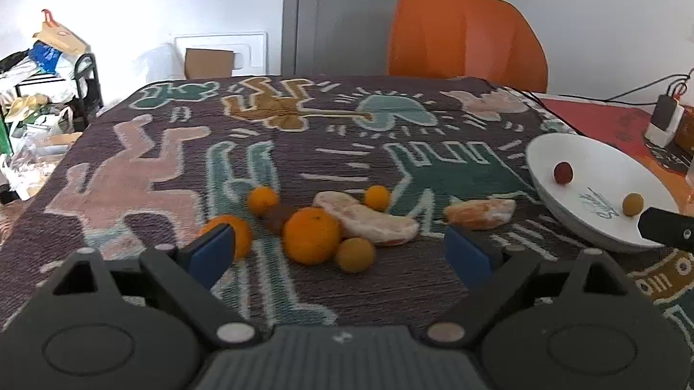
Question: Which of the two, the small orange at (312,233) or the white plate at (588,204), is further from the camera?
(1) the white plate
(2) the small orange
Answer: 1

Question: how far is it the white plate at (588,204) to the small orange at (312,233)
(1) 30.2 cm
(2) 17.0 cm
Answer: 1

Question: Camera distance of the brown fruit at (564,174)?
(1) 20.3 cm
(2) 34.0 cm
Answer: 2

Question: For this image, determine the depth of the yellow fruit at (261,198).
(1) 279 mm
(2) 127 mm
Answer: 1

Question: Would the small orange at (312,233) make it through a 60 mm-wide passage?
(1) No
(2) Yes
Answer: 2

